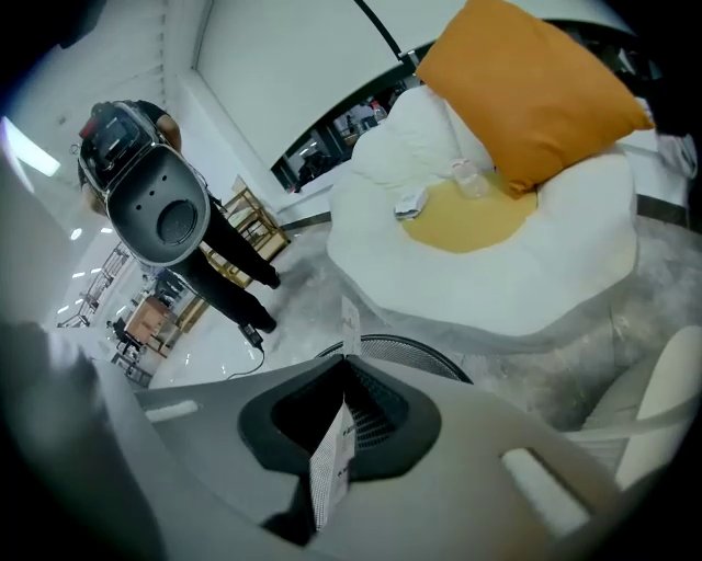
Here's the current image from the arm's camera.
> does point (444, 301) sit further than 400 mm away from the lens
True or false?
False.
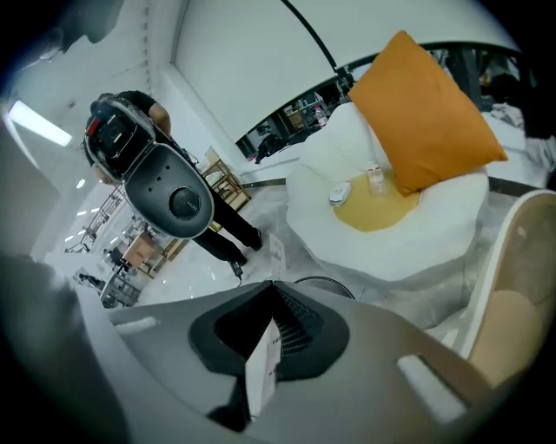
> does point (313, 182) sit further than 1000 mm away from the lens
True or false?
False.
